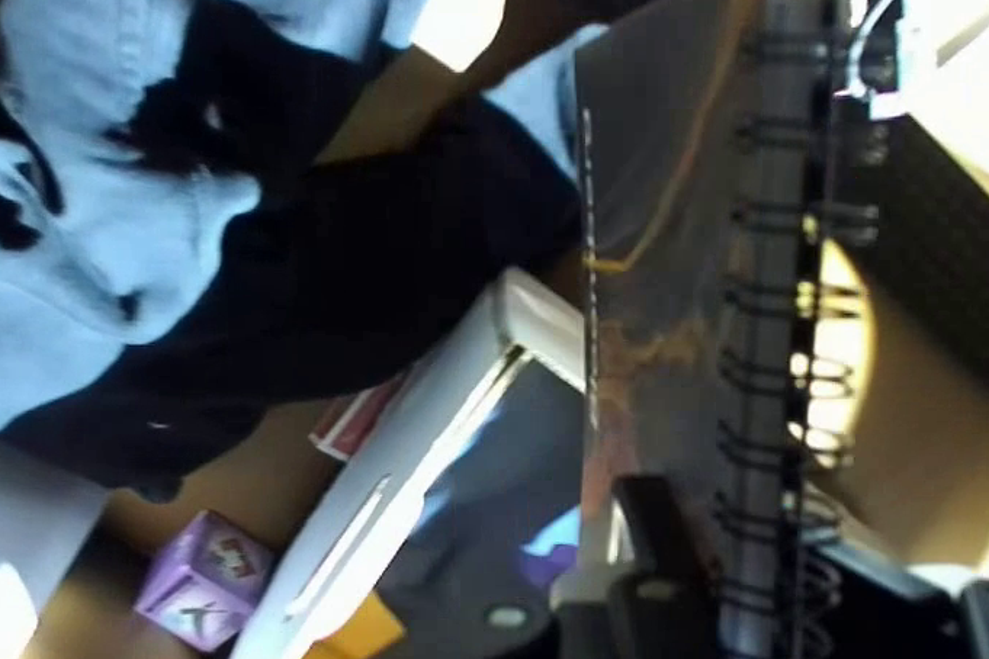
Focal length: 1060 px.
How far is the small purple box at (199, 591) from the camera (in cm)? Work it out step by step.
Actual size ≈ 8.3 cm
Endpoints: (174, 632), (238, 530)
Size in pixels = sqrt((238 - 174)^2 + (632 - 530)^2) = 120 px
Depth = focal length * actual size / size in pixels = 1060 * 8.3 / 120 = 73.3 cm
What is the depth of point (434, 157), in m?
0.678
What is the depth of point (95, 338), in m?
0.557
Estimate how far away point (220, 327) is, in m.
0.590
